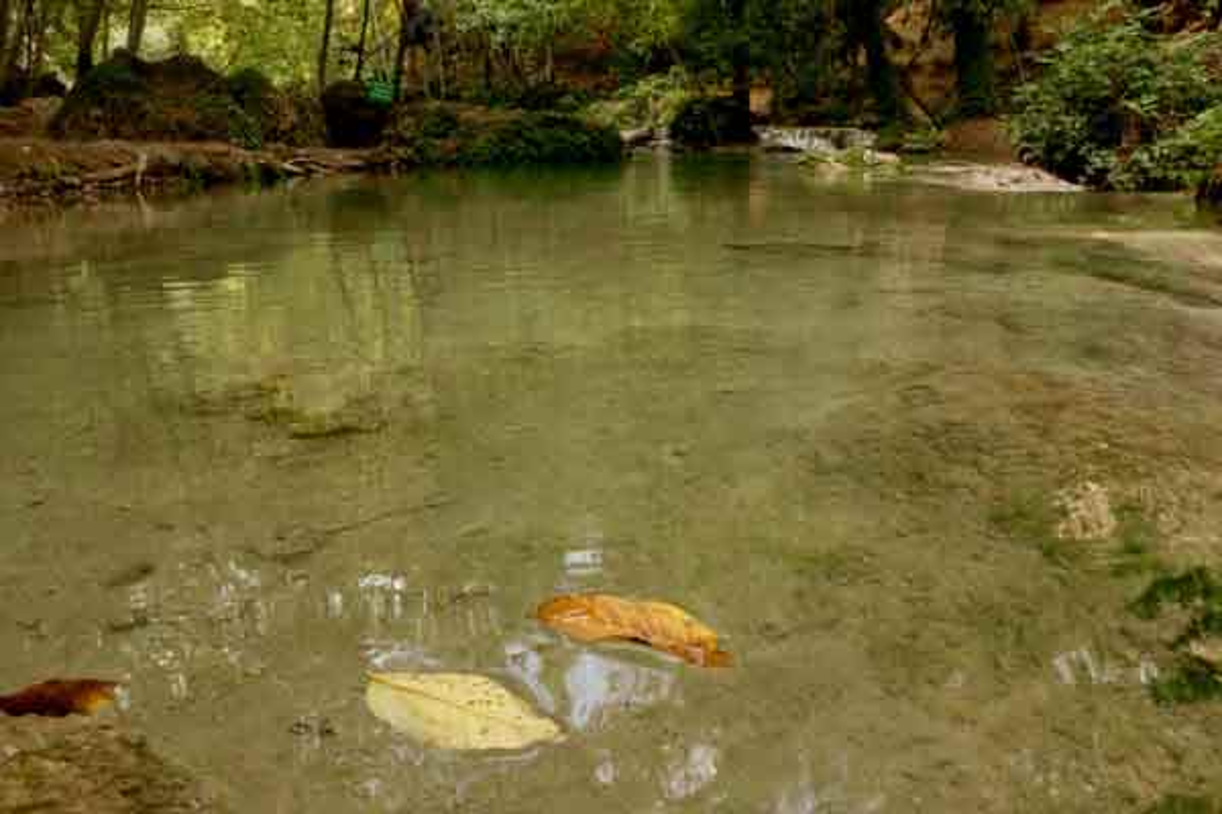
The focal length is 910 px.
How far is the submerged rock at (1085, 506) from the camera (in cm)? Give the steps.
Edge pixels: (1055, 522), (1118, 522)
True span ≈ 10.2 cm
Span in pixels = 1118 − 1055 = 63 px
Distance = focal length × true span ÷ span in pixels = 910 × 10.2 ÷ 63 = 147.3 cm
